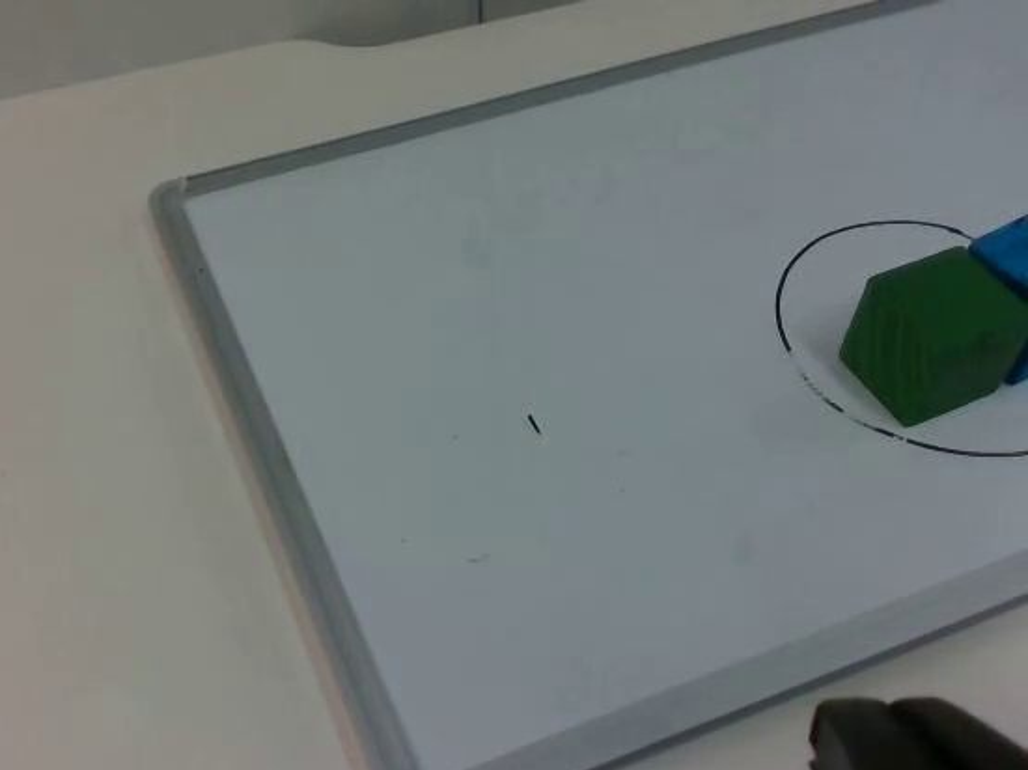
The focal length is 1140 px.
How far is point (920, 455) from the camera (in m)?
0.489
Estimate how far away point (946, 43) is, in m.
0.699
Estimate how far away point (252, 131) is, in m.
0.655
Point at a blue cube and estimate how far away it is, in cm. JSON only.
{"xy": [987, 250], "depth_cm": 49.7}
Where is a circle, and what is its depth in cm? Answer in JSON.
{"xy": [831, 271], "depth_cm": 56.5}
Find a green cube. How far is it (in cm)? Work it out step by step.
Position in the image: (939, 330)
Endpoints: (877, 276), (992, 391)
Size in pixels = sqrt((992 - 877)^2 + (391 - 276)^2) = 163 px
True size ≈ 7.4 cm
Distance from the camera = focal length * true size / size in pixels = 1140 * 7.4 / 163 = 51.8 cm
